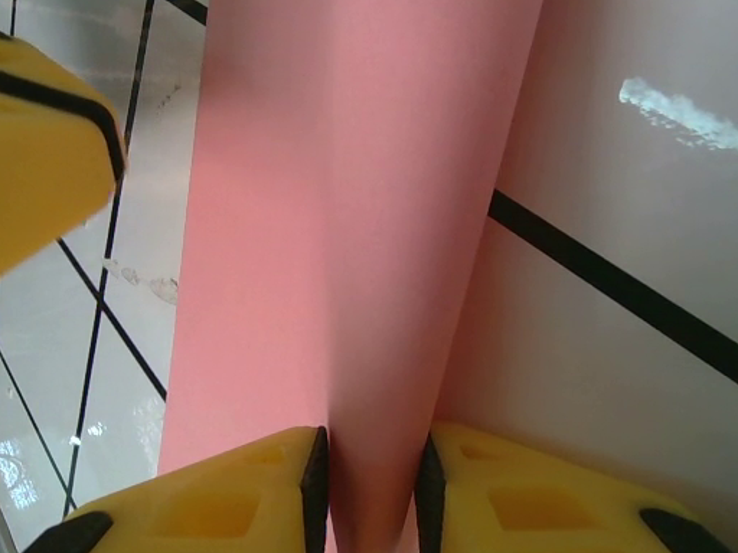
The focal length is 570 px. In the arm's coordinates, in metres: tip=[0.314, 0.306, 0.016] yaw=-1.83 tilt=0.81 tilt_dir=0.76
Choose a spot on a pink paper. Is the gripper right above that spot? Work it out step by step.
Pink paper: at (372, 18)
Spot straight below the gripper: (373, 453)
Error right in the picture ≈ 0.007 m
Error up in the picture ≈ 0.067 m
Picture right, in the arm's axes = (cos(yaw), sin(yaw)) = (cos(-1.83), sin(-1.83)) = (-0.256, -0.967)
Picture up, in the arm's axes = (-sin(yaw), cos(yaw)) = (0.967, -0.256)
Move = error right × picture right + error up × picture up = 0.007 × (-0.256, -0.967) + 0.067 × (0.967, -0.256) = (0.063, -0.024) m
New position = tip + move = (0.314, 0.306) + (0.063, -0.024) = (0.377, 0.282) m
Distance to move = √(0.063² + (-0.024)²) = 0.067 m
Lined up (within 0.02 m)? 0.067 ≥ 0.02, so no
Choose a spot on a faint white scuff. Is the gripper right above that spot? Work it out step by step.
Faint white scuff: at (699, 128)
Spot straight below the gripper: (373, 453)
Error right in the picture ≈ 0.045 m
Error up in the picture ≈ 0.048 m
Picture right, in the arm's axes = (cos(yaw), sin(yaw)) = (cos(-1.83), sin(-1.83)) = (-0.256, -0.967)
Picture up, in the arm's axes = (-sin(yaw), cos(yaw)) = (0.967, -0.256)
Move = error right × picture right + error up × picture up = 0.045 × (-0.256, -0.967) + 0.048 × (0.967, -0.256) = (0.035, -0.056) m
New position = tip + move = (0.314, 0.306) + (0.035, -0.056) = (0.349, 0.250) m
Distance to move = √(0.035² + (-0.056)²) = 0.066 m
Lined up (within 0.02 m)? 0.066 ≥ 0.02, so no
